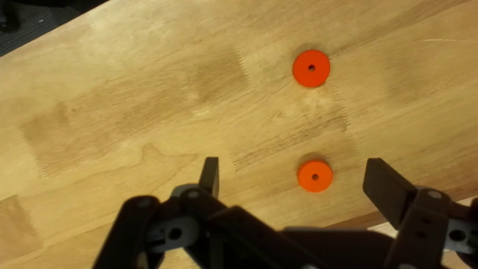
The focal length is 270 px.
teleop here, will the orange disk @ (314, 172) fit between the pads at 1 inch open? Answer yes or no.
No.
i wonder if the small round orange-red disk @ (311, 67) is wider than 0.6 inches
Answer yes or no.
Yes.
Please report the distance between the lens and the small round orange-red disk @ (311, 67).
11.0 inches.
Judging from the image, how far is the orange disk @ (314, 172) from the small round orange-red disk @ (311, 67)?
4.3 inches.
